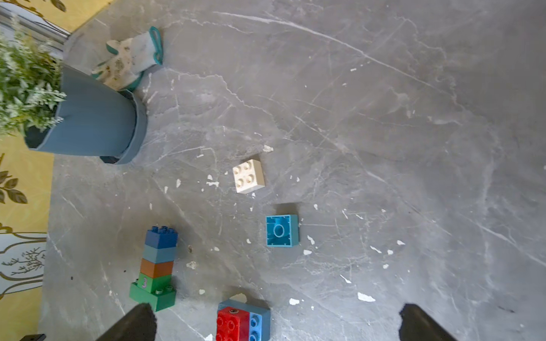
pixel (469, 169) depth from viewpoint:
23.3 centimeters
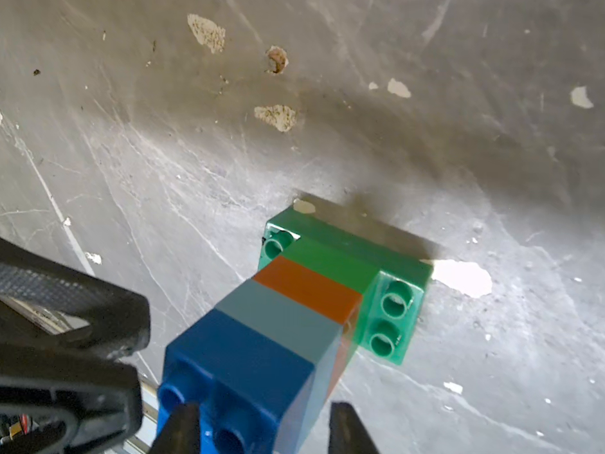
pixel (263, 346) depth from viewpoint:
11.7 centimeters
